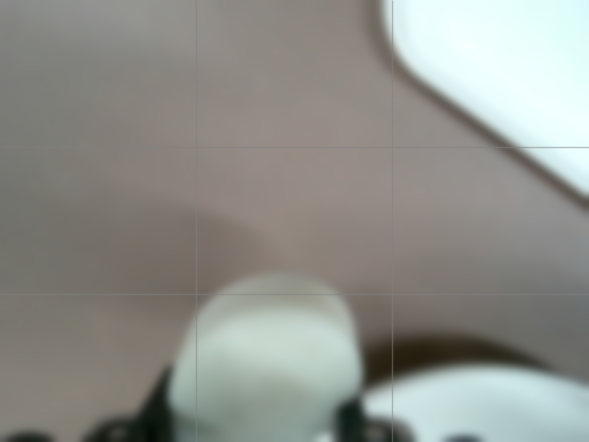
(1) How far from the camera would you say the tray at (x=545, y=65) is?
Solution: 195mm.
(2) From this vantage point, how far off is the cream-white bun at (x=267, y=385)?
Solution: 129mm.
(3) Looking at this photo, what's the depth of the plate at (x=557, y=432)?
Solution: 226mm.
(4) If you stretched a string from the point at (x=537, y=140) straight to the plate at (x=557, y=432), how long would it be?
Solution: 139mm.
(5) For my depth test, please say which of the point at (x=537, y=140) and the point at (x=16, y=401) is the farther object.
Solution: The point at (x=16, y=401).
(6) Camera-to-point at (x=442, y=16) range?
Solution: 192mm.
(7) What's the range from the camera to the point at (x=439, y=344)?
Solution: 225mm.
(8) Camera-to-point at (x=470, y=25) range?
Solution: 192mm.
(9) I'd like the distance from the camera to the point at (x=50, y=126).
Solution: 208mm.
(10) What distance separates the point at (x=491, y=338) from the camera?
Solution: 224mm.
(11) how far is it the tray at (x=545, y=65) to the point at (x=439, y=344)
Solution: 129mm.
